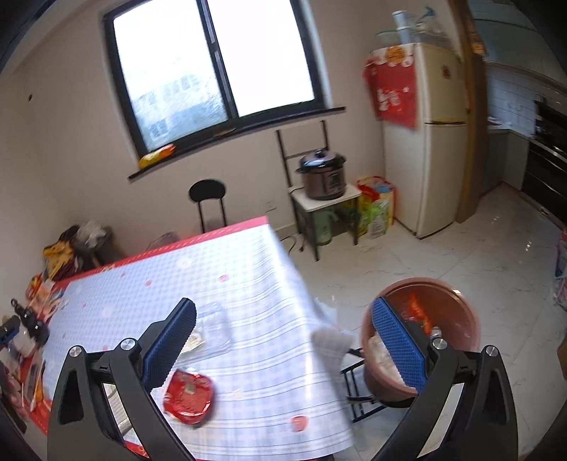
(1) What distance is the rice cooker @ 323,174 from the camera at, in centimetres?
Solution: 115.6 cm
(2) From where this photo was taken, how far away is the brown bin @ 455,319, in centimetres?
Solution: 33.6 cm
(3) camera to point 329,84 distance pls
Answer in centimetres.
Solution: 122.7 cm
(4) How far off is the black stool @ 207,190 from whoever took this picture, in centimetres?
Solution: 108.0 cm
(5) How far is the black stool @ 207,190 to the fridge @ 432,135, in centimetres?
Solution: 131.2 cm
